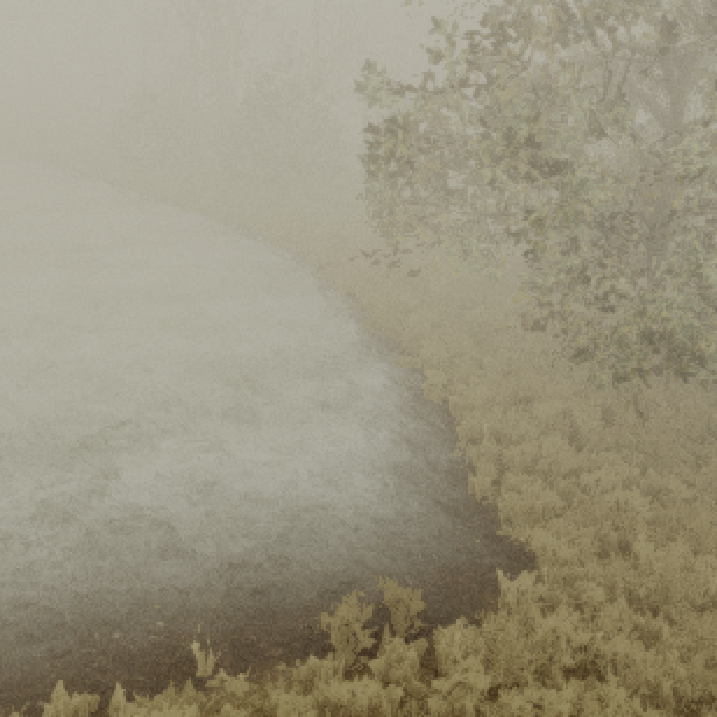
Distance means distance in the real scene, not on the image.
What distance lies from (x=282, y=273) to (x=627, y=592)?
14102mm

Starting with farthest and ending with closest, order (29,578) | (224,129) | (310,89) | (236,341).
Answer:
1. (224,129)
2. (310,89)
3. (236,341)
4. (29,578)

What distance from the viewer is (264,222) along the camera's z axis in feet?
82.0

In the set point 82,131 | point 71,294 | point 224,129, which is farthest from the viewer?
point 82,131

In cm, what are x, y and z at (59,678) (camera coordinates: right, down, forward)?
(-287, 302, 785)

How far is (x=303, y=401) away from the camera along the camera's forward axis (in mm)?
14101

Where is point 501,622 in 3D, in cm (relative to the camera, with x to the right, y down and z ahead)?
(149, 265, 806)

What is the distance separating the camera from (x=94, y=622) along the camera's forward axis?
8.57 m

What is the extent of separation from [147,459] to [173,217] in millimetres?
16369

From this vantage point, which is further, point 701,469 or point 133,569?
point 701,469

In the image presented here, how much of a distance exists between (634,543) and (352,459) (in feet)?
14.7

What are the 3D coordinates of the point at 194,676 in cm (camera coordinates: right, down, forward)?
(-161, 308, 798)

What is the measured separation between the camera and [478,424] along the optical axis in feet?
42.3

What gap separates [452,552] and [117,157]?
91.8 feet

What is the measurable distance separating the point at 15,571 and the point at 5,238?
16.9 m

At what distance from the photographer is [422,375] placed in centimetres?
1530

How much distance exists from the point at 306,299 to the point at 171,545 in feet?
33.8

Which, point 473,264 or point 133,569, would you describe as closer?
point 133,569

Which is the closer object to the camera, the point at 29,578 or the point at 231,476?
the point at 29,578

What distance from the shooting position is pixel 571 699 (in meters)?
7.46

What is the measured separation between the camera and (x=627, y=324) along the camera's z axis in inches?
446

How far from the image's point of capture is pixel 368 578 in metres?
9.57

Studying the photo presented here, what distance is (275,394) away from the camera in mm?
14336
